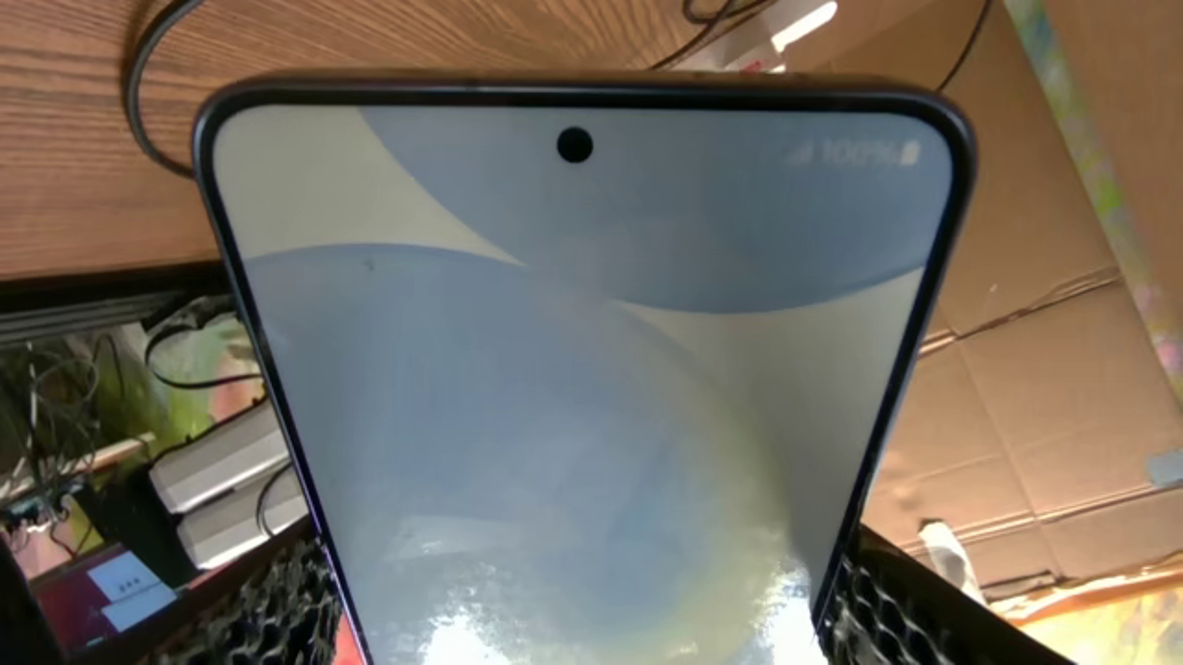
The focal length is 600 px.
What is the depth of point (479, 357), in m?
0.07
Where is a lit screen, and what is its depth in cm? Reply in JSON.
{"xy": [583, 407], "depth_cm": 7.1}
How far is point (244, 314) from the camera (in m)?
0.07
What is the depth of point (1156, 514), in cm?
84.6
